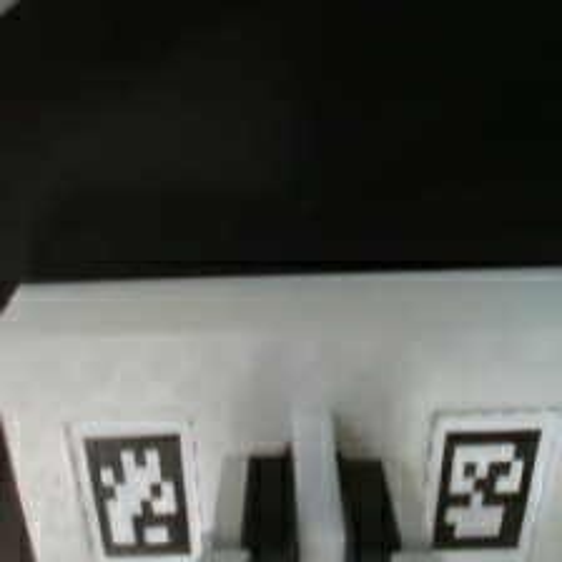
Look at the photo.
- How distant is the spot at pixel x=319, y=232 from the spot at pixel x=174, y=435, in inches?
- 1.4 inches
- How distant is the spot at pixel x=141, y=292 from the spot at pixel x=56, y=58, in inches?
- 1.1 inches
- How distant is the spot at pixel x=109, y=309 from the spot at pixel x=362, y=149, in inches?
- 2.0 inches
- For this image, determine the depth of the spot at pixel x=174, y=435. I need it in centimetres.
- 7.4 centimetres
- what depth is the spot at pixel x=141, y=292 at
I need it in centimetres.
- 8.3 centimetres
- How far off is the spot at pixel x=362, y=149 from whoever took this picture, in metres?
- 0.079 metres
